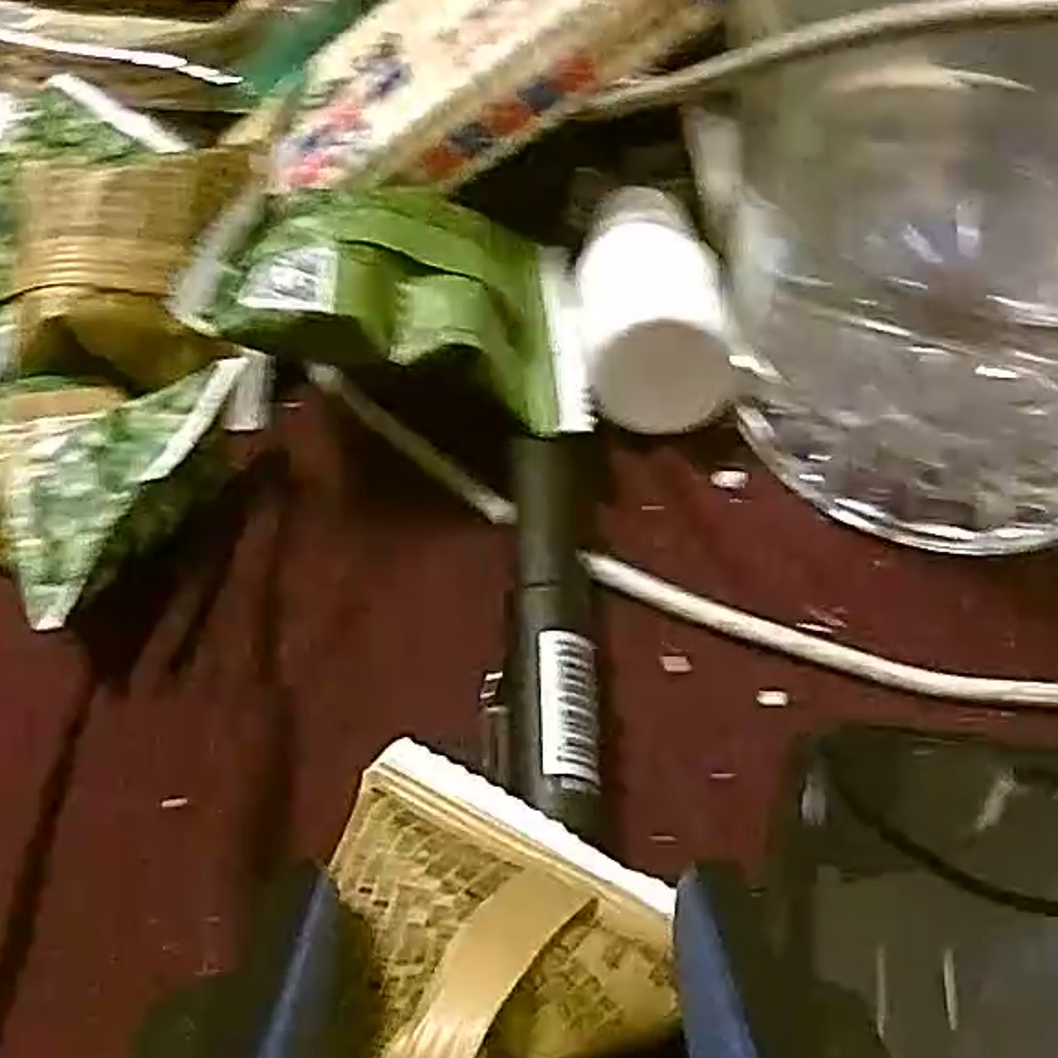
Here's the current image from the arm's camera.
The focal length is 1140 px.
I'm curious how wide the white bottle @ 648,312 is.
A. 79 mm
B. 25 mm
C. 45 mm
B.
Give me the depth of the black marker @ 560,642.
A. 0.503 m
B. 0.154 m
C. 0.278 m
B.
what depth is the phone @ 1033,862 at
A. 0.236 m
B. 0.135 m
B.
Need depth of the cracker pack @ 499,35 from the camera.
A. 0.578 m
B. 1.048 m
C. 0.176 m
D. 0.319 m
C.
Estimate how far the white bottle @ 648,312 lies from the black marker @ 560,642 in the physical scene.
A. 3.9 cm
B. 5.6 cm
B.
